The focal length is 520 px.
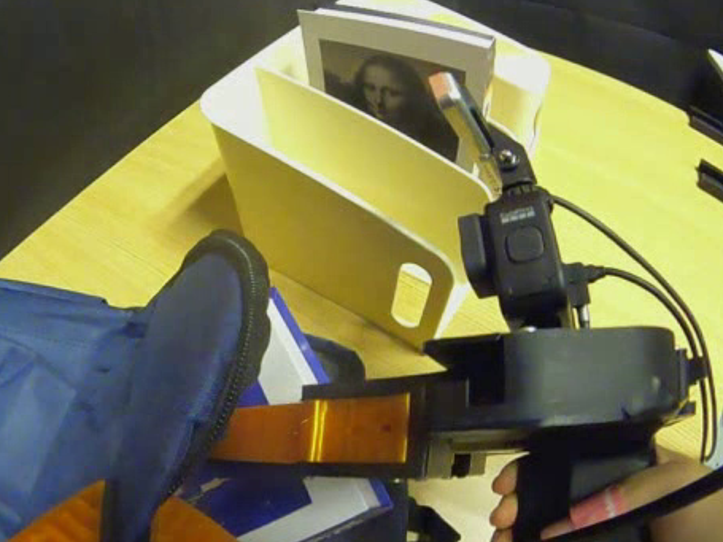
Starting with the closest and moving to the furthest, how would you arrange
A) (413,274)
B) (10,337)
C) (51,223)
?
(10,337), (413,274), (51,223)

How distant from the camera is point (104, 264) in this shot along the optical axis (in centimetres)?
49.4

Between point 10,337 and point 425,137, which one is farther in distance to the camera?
point 425,137

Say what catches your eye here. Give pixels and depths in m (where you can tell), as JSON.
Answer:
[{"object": "cream bookshelf", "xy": [348, 212], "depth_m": 0.379}, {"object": "blue-covered book", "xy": [288, 503]}, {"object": "portrait cover", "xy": [398, 77], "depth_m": 0.417}]

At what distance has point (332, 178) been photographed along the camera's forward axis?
1.661 feet

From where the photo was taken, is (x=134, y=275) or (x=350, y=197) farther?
(x=134, y=275)

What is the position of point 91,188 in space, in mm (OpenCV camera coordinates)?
(-323, -120, 550)

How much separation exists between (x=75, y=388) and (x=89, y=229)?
276 mm

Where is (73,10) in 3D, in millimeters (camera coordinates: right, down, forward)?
(-236, -289, 367)

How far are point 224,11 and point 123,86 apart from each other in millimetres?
211

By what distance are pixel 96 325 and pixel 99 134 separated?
0.295 meters

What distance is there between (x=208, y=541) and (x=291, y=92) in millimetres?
417

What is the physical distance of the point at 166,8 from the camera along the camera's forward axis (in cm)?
49.1

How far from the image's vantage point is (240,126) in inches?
17.14

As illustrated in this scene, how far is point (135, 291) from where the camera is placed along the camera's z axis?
483 mm

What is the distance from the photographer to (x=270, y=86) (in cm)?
43.6

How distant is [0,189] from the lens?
405 mm

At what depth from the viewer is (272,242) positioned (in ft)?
1.595
